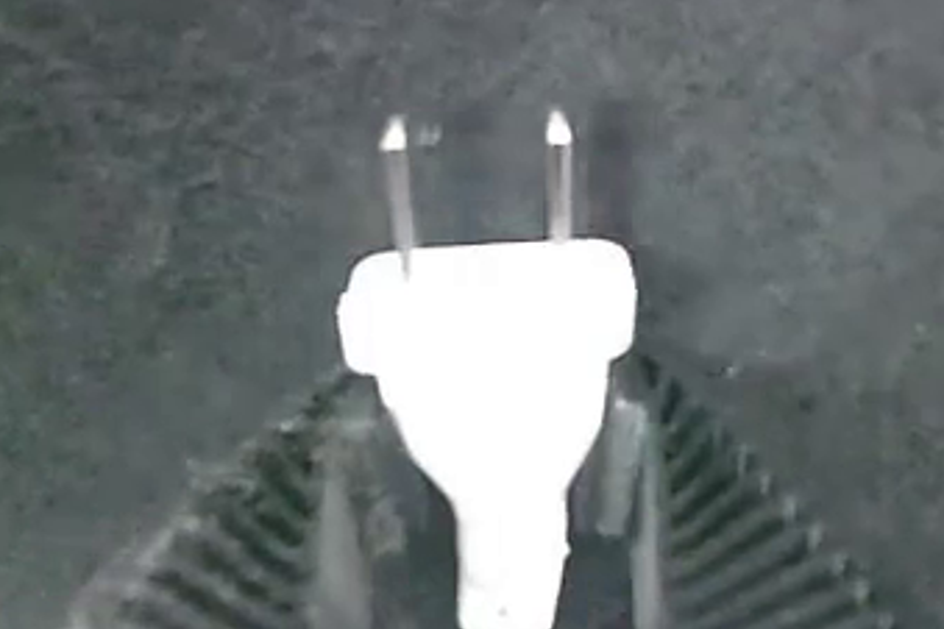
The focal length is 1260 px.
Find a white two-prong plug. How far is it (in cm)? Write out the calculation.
Pixel: (491, 340)
Endpoints: (341, 329), (604, 400)
Apparent size = sqrt((604 - 341)**2 + (400 - 329)**2) = 272 px
Real size ~ 2.4 cm
Depth = focal length * real size / apparent size = 1260 * 2.4 / 272 = 11.1 cm
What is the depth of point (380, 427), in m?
0.109
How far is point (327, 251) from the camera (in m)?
0.112
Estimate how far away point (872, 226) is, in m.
0.113
